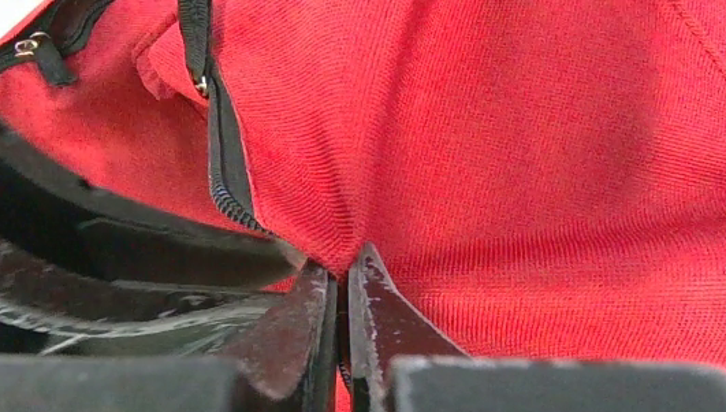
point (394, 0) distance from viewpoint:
6.7 inches
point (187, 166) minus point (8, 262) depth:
4.3 inches
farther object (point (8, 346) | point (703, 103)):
Point (703, 103)
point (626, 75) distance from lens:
8.2 inches
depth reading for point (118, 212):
7.4 inches
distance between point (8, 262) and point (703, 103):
8.6 inches
